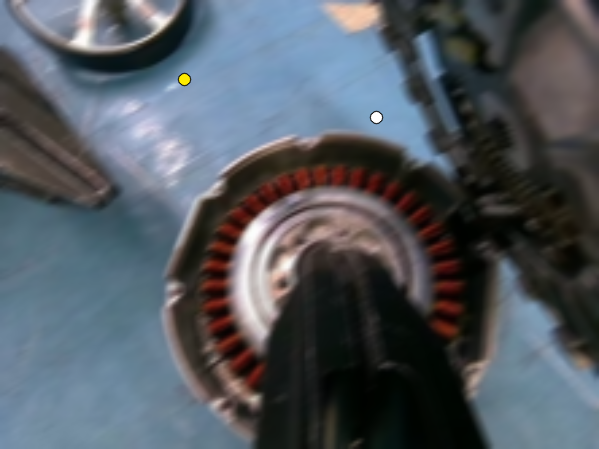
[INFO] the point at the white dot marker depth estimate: 6 inches
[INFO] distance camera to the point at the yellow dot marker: 7 inches
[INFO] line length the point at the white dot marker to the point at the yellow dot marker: 4 inches
